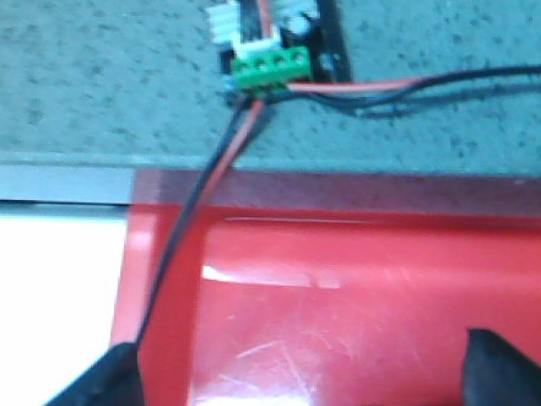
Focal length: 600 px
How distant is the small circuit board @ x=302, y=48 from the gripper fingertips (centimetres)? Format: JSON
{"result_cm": 9.4}
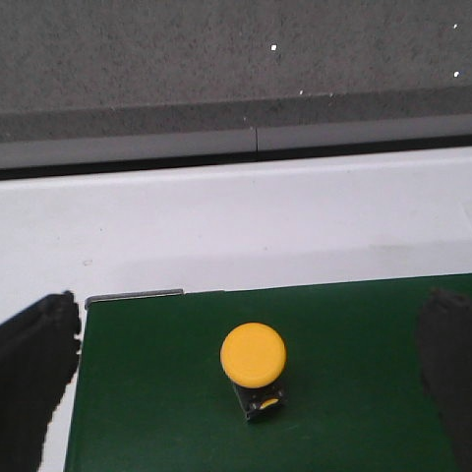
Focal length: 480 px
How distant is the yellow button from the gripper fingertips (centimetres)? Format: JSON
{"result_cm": 20.2}
